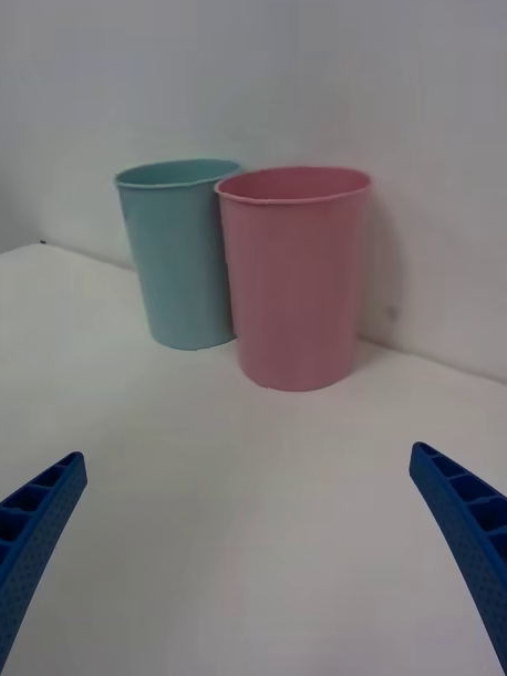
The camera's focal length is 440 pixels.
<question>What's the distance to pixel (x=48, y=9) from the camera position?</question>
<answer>68cm</answer>
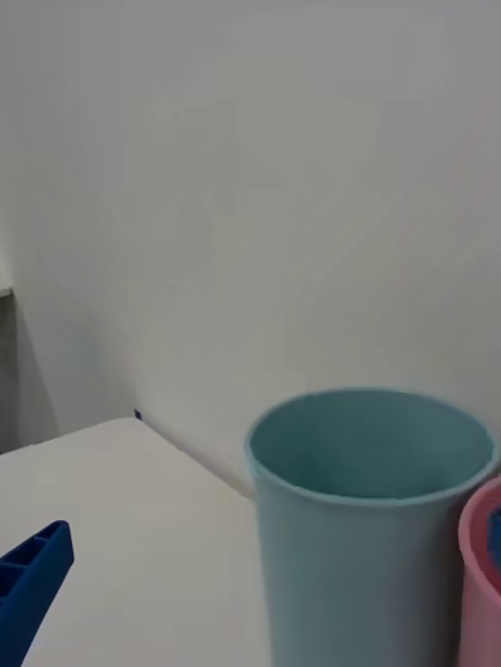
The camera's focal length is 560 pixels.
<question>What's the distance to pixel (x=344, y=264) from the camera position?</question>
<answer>47cm</answer>
